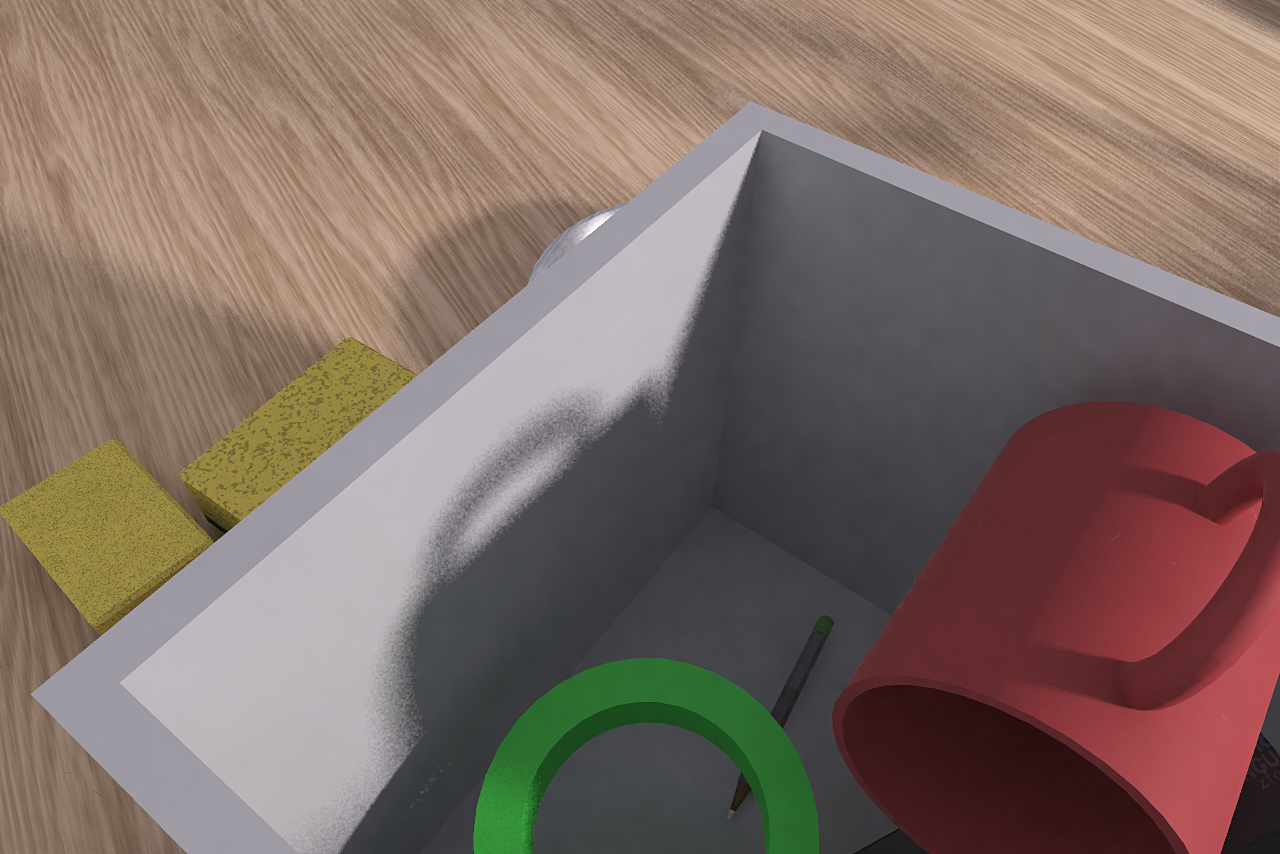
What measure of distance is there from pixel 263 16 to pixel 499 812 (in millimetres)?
719

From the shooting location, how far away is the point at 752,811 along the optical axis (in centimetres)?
38.0

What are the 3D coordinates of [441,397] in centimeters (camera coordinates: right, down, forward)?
(-4.9, -0.7, 23.1)

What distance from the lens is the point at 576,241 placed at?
21.85 inches

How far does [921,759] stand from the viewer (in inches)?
10.37

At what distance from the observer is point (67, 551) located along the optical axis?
1.363 ft

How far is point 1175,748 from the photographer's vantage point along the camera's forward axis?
0.629ft

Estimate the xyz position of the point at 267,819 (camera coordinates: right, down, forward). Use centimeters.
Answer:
(-10.2, 10.7, 25.7)

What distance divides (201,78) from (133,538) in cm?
44.6

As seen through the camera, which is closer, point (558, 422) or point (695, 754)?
point (558, 422)

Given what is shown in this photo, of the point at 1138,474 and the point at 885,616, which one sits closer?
the point at 1138,474

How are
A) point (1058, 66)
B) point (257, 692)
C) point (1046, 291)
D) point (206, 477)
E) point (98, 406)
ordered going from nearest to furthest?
point (257, 692) < point (1046, 291) < point (206, 477) < point (98, 406) < point (1058, 66)

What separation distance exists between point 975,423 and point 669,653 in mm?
174

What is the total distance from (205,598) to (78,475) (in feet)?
0.988

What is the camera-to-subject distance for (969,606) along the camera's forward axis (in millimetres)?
217

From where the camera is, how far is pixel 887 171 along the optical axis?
292 mm

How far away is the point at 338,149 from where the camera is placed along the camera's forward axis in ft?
2.174
